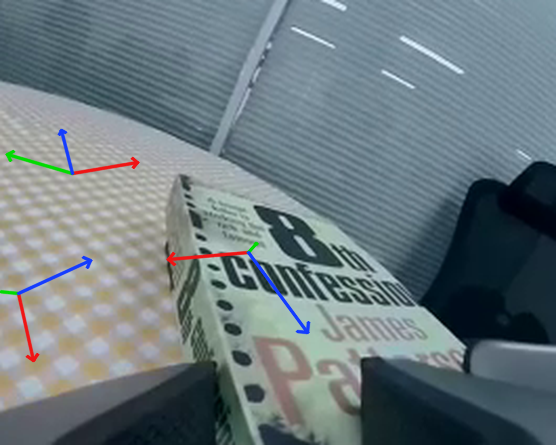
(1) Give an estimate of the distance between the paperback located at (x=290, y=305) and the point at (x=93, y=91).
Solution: 105.9 centimeters
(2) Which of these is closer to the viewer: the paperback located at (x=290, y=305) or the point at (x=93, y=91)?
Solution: The paperback located at (x=290, y=305)
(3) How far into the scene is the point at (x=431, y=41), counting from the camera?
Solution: 76.1 centimeters
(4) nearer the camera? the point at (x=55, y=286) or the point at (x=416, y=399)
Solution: The point at (x=416, y=399)
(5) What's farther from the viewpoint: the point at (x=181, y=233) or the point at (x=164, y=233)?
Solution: The point at (x=164, y=233)
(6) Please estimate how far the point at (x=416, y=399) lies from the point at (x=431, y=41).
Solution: 97.2 centimeters
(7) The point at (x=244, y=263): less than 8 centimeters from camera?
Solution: No
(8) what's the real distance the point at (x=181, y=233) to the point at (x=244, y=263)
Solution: 5.2 centimeters
